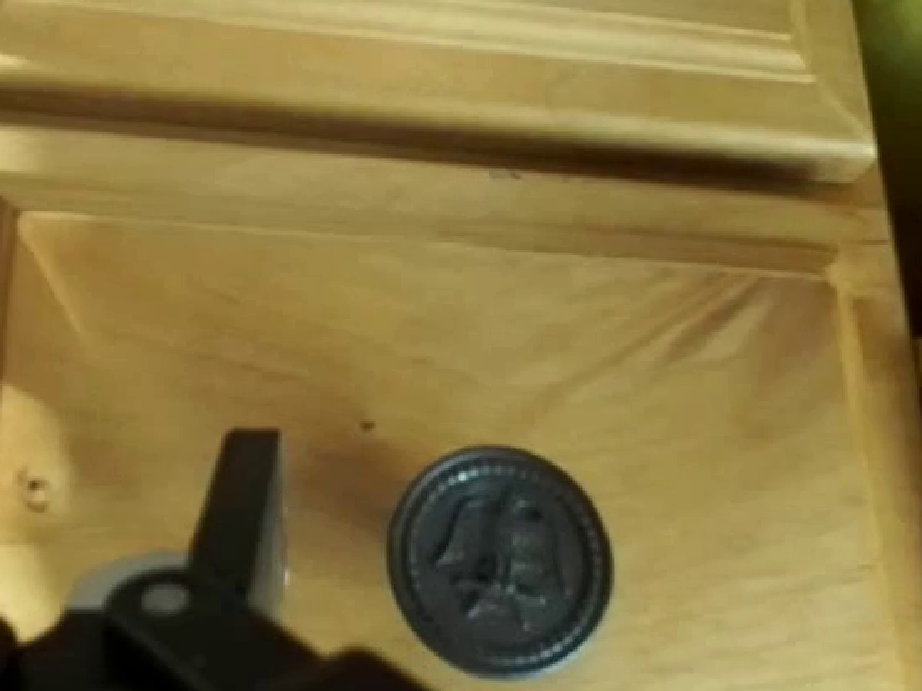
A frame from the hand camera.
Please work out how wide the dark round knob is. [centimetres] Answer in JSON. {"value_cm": 3.1}
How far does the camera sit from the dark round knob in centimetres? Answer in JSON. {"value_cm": 16.3}
